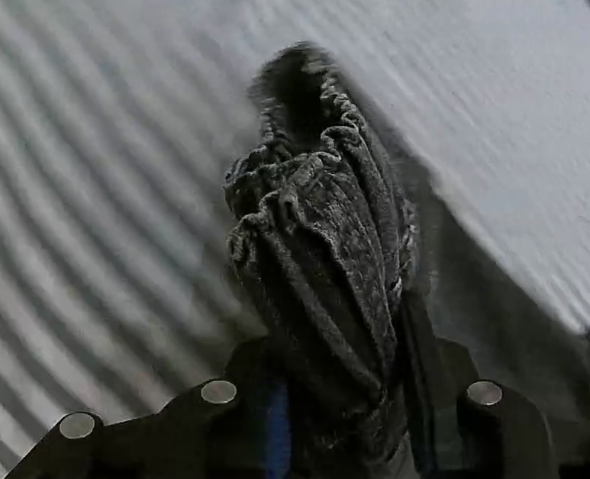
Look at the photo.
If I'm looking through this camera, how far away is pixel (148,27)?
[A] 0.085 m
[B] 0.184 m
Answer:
[B] 0.184 m
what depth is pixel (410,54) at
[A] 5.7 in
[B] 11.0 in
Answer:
[B] 11.0 in
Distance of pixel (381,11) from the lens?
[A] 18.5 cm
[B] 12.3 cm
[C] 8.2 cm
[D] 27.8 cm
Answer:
[D] 27.8 cm
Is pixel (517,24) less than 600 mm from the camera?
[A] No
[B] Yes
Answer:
[B] Yes
